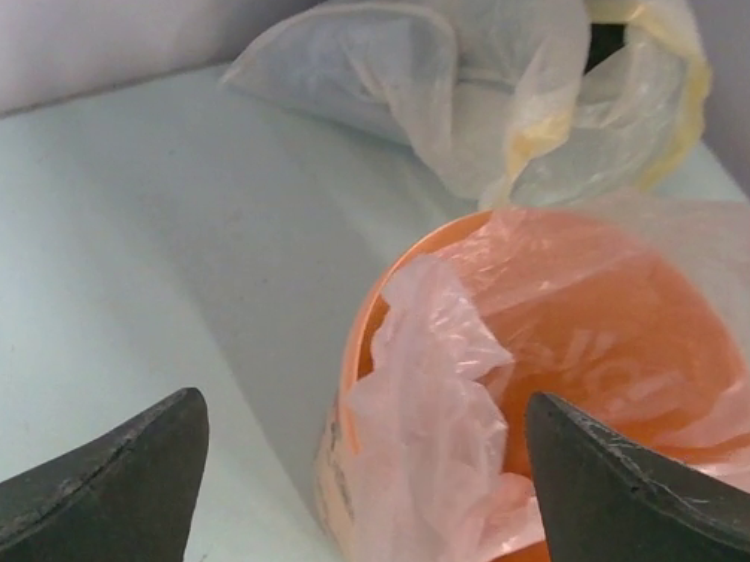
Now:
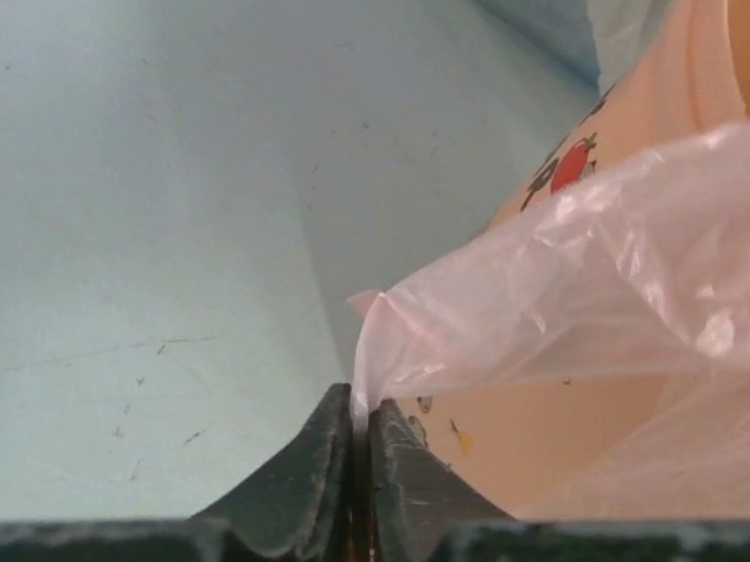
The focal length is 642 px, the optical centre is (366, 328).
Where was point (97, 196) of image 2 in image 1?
[96, 417]
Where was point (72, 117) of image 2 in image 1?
[63, 366]
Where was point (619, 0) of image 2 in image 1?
[425, 120]
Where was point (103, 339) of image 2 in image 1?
hidden
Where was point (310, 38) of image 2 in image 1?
[206, 223]
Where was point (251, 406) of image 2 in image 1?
[234, 524]
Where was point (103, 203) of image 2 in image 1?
[102, 421]
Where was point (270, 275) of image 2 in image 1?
[224, 428]
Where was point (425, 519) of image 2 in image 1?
on the gripper
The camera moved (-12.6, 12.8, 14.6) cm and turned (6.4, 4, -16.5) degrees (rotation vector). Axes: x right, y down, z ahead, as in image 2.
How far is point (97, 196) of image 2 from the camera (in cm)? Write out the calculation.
Match in image 1: (96, 417)
Lens distortion: small
Corrected for the turn = (96, 417) rotated by (-6.4, -4, 16.5) degrees = (12, 403)
Shift in y = 403 - 196 = 207 px
Pixels from centre = 403 - 328 = 75 px
Depth = (focal length · move down - pixels from centre · move ahead) / shift = (642 · 12.8 - 75 · 14.6) / 207 = (8217.6 - 1095) / 207 = 7122.6 / 207 = 34.4 cm
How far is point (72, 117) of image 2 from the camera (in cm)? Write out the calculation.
Match in image 1: (63, 366)
Lens distortion: small
Corrected for the turn = (63, 366) rotated by (-6.4, -4, 16.5) degrees = (-4, 342)
Shift in y = 342 - 117 = 225 px
Pixels from centre = 342 - 328 = 14 px
Depth = (focal length · move down - pixels from centre · move ahead) / shift = (642 · 12.8 - 14 · 14.6) / 225 = (8217.6 - 204.4) / 225 = 8013.2 / 225 = 35.6 cm
